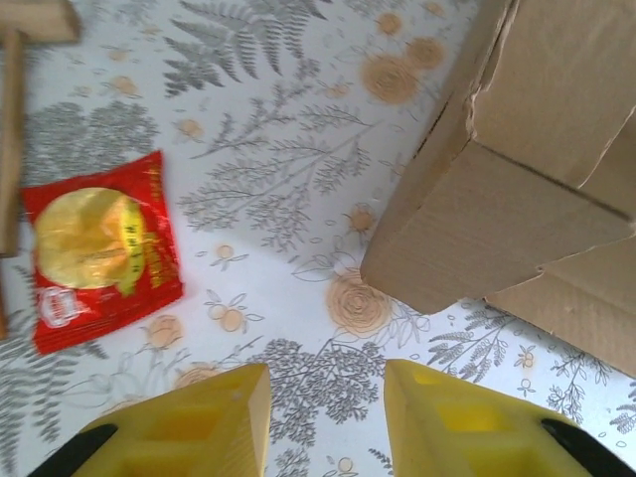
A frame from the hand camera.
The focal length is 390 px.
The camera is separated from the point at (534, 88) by 0.110 m.
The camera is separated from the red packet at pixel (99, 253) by 0.219 m.
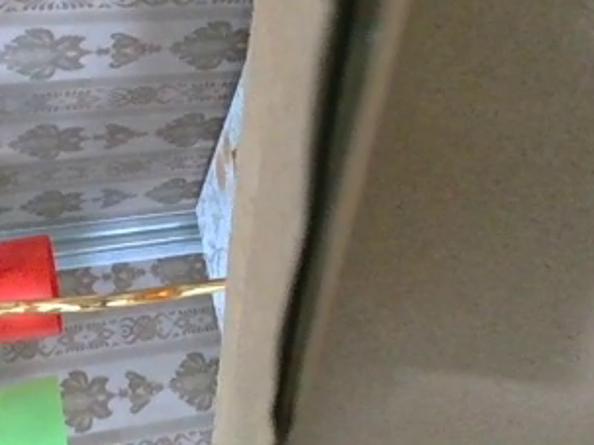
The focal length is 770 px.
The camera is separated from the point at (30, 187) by 0.777 m.
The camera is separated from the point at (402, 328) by 0.128 m.
